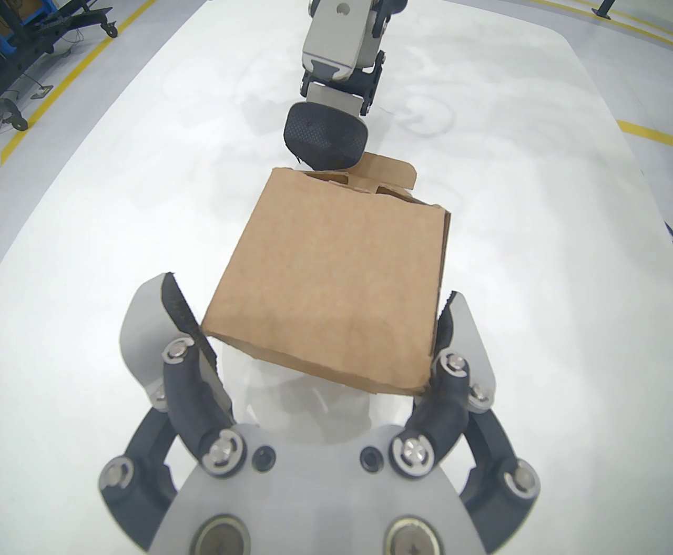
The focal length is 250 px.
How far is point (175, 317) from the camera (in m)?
0.090
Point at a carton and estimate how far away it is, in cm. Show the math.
Pixel: (337, 284)
Endpoints: (242, 233), (440, 293)
Size in pixels = sqrt((440 - 242)**2 + (293 - 233)**2) = 207 px
True size ~ 8.1 cm
Distance = focal length * true size / size in pixels = 250 * 8.1 / 207 = 9.8 cm
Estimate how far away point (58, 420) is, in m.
0.141
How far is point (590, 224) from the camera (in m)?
0.211
